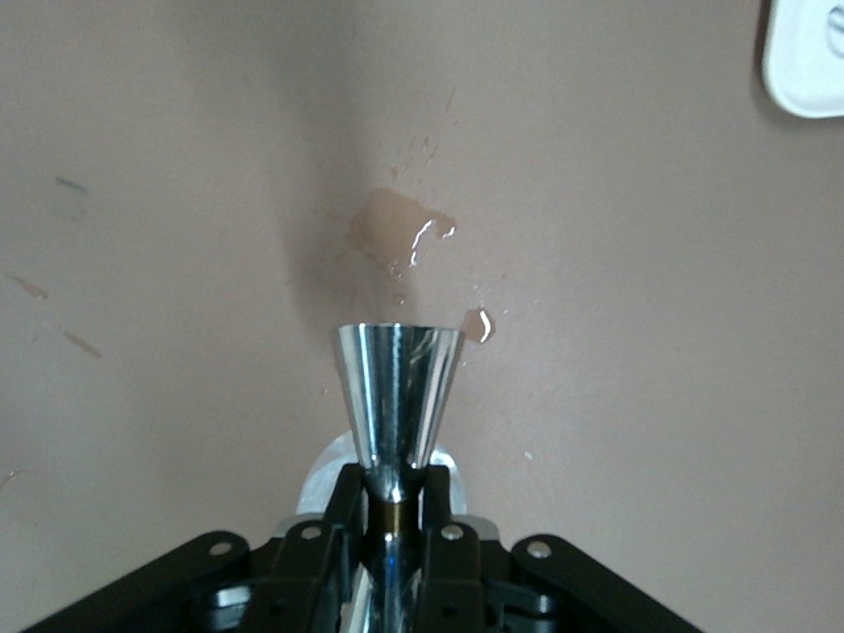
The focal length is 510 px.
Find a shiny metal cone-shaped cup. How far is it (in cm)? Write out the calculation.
Position in the image: (397, 368)
Endpoints: (399, 325), (399, 501)
Span in the image = 501 - 325 = 176 px
Real span: about 4.8 cm
Depth = focal length * real span / span in the image = 510 * 4.8 / 176 = 13.9 cm
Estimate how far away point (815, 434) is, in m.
0.38
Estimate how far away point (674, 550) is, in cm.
42.0
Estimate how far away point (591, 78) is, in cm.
29.4
